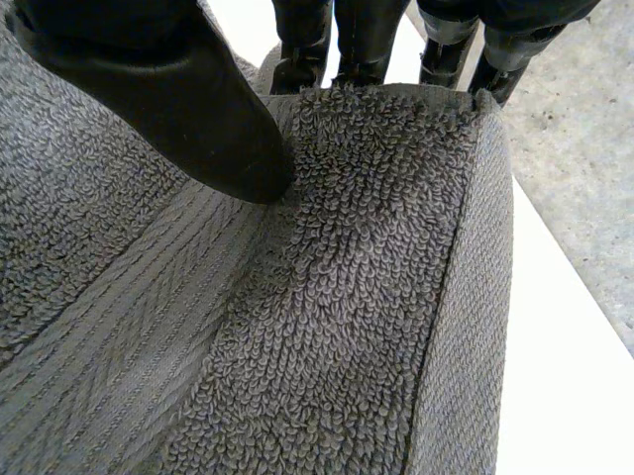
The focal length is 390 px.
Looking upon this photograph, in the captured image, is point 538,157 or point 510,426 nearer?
point 510,426

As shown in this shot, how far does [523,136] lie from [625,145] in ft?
0.38

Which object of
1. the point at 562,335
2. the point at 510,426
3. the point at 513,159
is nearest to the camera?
the point at 510,426

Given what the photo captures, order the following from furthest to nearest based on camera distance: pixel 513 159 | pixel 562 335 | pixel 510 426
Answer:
pixel 513 159 → pixel 562 335 → pixel 510 426

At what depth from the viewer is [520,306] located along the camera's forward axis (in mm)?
432

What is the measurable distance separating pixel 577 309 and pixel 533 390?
6.27 inches

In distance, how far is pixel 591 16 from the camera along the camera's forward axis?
47.0cm

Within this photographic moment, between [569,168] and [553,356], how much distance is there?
25.0 centimetres

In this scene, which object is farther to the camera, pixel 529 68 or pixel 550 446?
pixel 529 68

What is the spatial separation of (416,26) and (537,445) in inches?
22.64

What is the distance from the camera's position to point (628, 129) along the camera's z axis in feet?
1.53

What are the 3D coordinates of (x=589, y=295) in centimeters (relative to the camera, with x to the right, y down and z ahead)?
(36.8, 8.1, 51.4)

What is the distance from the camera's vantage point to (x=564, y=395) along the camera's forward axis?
1.328 feet

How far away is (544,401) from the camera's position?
38.7 centimetres

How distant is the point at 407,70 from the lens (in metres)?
0.50

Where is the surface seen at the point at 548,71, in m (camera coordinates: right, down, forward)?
(0.308, -0.214, 0.508)

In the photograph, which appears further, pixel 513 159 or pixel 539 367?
pixel 513 159

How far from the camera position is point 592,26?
0.47m

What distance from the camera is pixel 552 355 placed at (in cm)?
42.2

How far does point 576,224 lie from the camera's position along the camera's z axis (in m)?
0.52

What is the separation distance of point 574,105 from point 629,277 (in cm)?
23.1

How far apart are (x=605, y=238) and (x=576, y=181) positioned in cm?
8.3

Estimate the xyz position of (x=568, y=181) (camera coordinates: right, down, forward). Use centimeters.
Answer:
(33.9, -7.0, 51.5)
